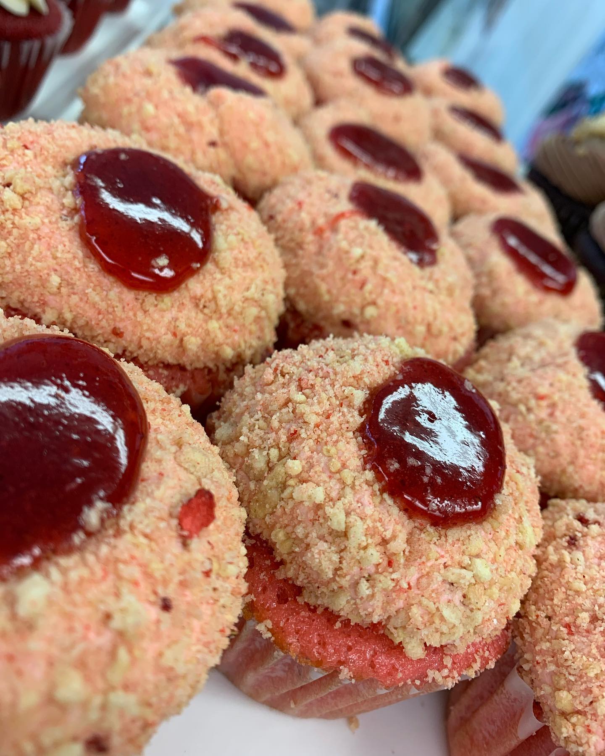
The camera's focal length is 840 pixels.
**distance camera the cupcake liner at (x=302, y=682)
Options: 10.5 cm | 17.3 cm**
17.3 cm

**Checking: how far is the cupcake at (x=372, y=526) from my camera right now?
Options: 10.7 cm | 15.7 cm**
15.7 cm

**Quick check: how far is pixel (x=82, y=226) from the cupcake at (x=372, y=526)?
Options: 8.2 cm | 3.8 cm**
8.2 cm

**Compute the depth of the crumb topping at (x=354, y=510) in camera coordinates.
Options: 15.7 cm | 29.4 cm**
15.7 cm

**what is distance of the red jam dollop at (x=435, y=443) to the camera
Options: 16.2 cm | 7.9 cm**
16.2 cm

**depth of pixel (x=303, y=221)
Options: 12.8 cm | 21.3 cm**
21.3 cm

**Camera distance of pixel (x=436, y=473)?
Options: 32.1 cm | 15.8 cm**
15.8 cm

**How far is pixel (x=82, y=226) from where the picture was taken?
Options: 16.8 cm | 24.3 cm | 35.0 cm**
16.8 cm

